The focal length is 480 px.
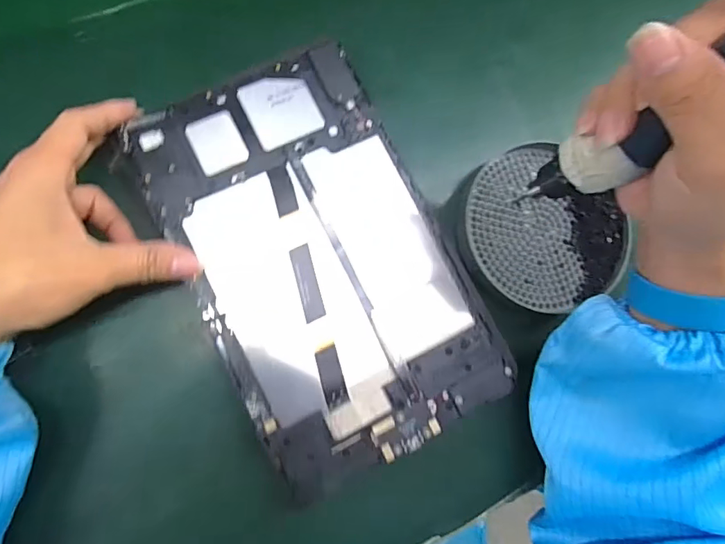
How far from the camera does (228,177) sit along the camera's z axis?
273 millimetres

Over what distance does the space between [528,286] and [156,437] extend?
252 mm

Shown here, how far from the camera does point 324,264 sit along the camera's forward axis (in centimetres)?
28.2

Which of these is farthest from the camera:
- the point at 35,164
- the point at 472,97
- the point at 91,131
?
the point at 472,97

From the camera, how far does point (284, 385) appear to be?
26.3 cm

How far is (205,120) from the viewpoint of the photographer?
0.275 m

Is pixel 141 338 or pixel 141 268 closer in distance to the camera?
pixel 141 268

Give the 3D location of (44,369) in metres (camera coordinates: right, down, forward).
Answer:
(-0.182, 0.056, 0.258)

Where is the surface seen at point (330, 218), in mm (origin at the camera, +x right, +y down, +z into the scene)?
(-20, -32, 286)

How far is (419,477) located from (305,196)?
20.1 centimetres

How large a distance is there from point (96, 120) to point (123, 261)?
0.257 ft

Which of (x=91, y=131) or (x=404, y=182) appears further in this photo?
(x=404, y=182)

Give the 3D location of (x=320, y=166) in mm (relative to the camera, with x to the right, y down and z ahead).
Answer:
(-27, -64, 289)

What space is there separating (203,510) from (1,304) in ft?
0.528

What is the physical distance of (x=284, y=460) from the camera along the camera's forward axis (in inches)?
10.12

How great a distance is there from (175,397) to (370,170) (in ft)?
0.596

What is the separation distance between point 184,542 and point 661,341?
0.276 meters

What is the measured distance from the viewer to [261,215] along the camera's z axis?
27.6cm

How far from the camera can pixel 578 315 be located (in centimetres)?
27.6

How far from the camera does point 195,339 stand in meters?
0.285

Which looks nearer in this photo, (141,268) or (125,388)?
(141,268)

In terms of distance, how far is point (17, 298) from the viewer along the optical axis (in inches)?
7.63

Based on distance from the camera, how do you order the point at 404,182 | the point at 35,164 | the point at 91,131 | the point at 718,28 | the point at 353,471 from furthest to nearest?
the point at 404,182
the point at 353,471
the point at 91,131
the point at 35,164
the point at 718,28
